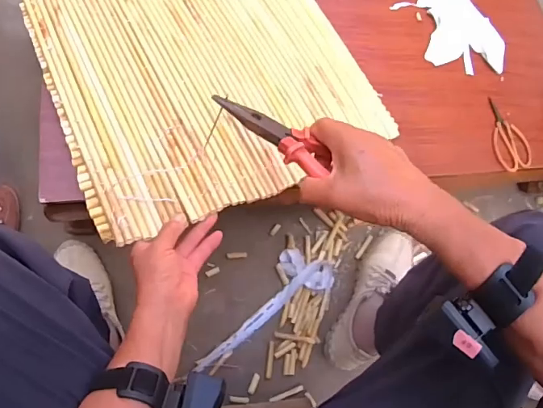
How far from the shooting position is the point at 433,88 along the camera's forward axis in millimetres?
726

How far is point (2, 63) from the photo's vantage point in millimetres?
780

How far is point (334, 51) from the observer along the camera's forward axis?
67.0 cm

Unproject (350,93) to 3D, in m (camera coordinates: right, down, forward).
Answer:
(0.109, -0.146, 0.654)

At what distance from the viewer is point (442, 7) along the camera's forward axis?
0.758 m

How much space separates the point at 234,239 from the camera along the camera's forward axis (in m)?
0.785

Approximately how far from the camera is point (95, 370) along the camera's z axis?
38.8 centimetres

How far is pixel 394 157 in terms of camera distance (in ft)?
1.252

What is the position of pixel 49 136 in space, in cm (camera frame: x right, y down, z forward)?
(-27.2, -8.3, 56.7)

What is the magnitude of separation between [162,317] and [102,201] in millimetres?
157

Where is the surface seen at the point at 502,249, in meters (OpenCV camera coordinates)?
(0.168, 0.033, 0.330)

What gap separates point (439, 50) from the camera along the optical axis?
0.741m

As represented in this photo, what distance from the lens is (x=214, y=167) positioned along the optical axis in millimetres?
563
